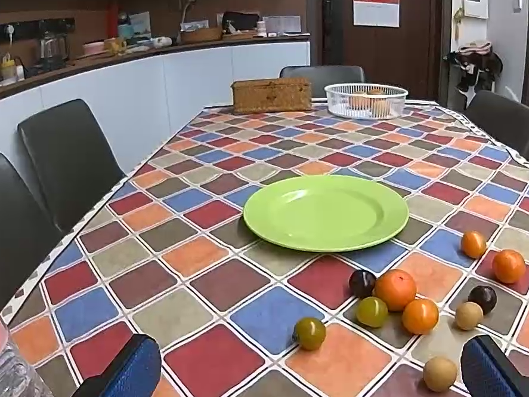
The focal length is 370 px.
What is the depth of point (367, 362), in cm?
28.9
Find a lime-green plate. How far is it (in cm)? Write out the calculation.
Position in the image: (319, 214)
Endpoints: (243, 213), (408, 213)
Size in pixels = 408 - 243 = 165 px
True size ~ 21.7 cm
Depth = focal length * true size / size in pixels = 370 * 21.7 / 165 = 48.7 cm
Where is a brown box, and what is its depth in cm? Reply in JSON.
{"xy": [270, 95], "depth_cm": 110.6}
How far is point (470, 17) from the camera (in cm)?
206.0
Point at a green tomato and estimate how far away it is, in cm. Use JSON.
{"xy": [373, 311], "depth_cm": 31.7}
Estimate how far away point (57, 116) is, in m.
0.947
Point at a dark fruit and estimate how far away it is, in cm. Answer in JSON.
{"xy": [482, 295], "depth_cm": 32.8}
